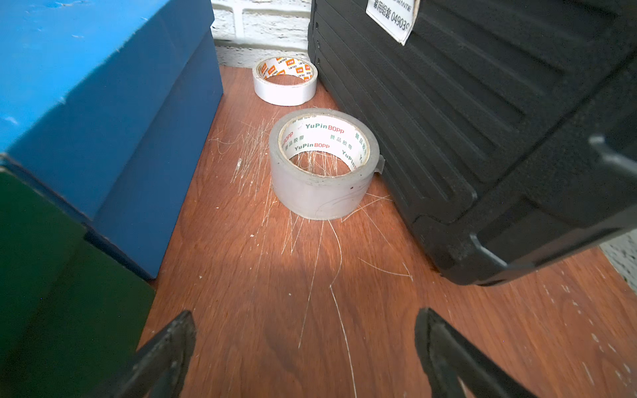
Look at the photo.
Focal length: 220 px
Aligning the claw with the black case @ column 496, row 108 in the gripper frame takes 9.0 centimetres right and 7.5 centimetres up.
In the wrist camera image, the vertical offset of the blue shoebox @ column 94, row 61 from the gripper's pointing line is 9.4 centimetres up.
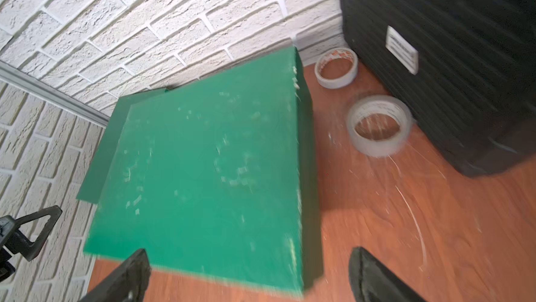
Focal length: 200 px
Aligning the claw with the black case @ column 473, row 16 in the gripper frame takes 18.8 centimetres right and 10.3 centimetres up.
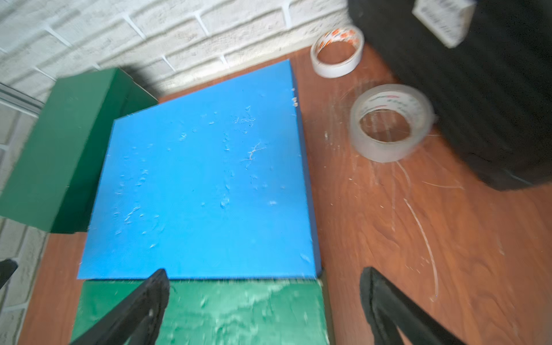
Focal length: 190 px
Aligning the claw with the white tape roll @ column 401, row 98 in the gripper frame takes 19.1 centimetres right and 4.9 centimetres up.
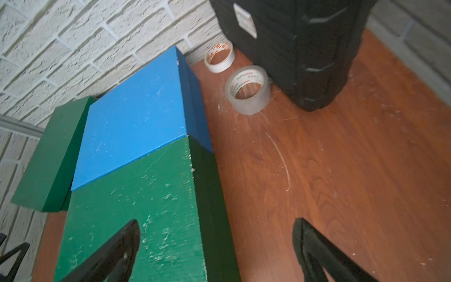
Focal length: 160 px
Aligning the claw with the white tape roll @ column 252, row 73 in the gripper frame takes 7.6 centimetres right and 5.0 centimetres up.
